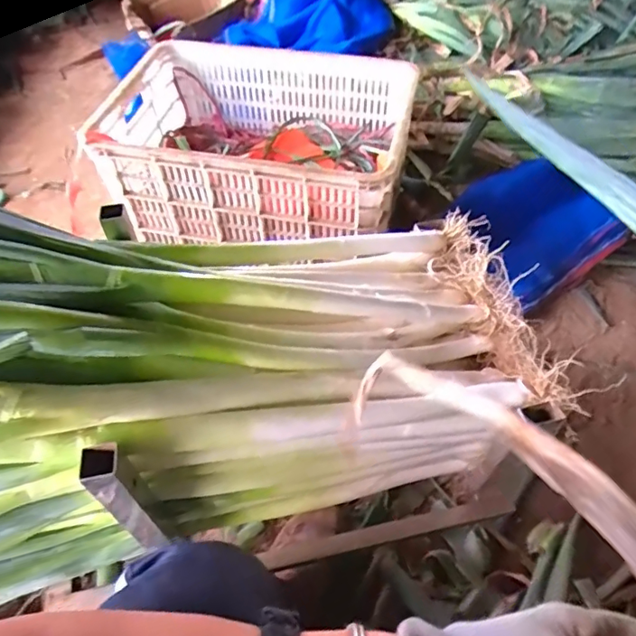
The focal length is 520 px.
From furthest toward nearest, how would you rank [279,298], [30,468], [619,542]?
1. [279,298]
2. [30,468]
3. [619,542]

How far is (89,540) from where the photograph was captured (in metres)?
0.477

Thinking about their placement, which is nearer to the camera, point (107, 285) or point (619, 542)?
point (619, 542)

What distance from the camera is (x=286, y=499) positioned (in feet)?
1.788

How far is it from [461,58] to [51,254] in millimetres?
1162

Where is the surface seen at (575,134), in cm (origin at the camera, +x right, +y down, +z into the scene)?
(53.2, -38.0, 106.8)

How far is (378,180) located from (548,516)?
0.536m

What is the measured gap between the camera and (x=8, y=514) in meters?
0.388

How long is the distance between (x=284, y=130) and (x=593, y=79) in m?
0.675

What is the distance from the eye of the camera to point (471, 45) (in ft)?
4.034

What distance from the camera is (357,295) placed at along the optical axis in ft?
1.648

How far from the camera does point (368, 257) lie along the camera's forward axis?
60.1cm

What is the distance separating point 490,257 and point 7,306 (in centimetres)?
46.2

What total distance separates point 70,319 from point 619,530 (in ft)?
1.152

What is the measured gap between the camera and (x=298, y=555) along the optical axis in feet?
1.805

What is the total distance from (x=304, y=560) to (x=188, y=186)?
0.583 m

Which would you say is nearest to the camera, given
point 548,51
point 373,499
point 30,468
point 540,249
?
point 30,468

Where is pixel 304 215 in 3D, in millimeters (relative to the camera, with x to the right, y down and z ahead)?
(-21, -165, 831)

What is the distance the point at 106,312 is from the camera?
1.298 ft

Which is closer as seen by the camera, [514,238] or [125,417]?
[125,417]

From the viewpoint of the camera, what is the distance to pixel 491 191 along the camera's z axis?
40.43 inches

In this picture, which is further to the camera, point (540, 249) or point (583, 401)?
point (540, 249)

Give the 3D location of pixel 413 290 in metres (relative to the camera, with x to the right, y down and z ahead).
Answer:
(0.105, -0.030, 0.571)
